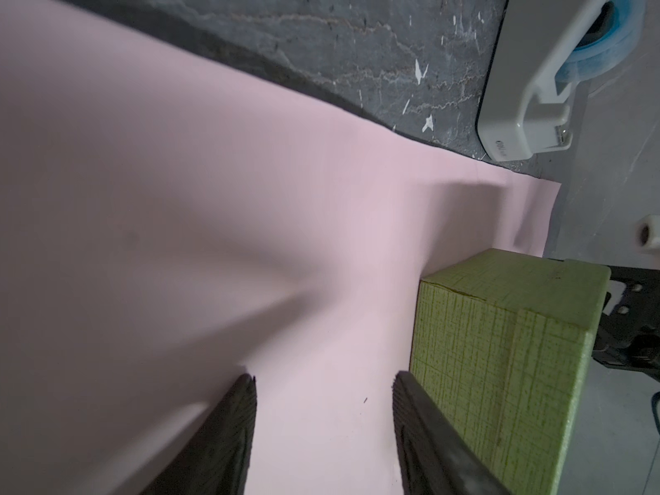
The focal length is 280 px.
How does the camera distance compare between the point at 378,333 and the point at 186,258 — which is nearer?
the point at 186,258

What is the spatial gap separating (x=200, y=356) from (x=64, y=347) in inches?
1.25

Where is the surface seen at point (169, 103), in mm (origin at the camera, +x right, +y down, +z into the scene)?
(-39, -33, 65)

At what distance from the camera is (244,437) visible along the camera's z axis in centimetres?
8.7

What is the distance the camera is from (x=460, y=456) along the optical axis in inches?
2.47

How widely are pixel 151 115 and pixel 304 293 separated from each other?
0.231 ft

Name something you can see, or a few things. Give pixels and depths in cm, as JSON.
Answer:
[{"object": "box", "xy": [498, 342], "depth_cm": 14.1}]

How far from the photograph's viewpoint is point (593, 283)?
0.546 ft

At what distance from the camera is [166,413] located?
0.262ft

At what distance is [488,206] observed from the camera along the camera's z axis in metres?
0.223

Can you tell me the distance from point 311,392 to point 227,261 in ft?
0.229

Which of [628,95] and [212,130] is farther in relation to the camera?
[628,95]

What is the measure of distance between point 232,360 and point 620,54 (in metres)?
0.257

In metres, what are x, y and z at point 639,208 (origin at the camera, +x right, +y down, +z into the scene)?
(0.520, -0.061, 0.474)

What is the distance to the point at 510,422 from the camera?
0.139m

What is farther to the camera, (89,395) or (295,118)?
(295,118)

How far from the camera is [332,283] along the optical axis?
0.379ft

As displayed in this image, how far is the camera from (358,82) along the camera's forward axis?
10.5 centimetres
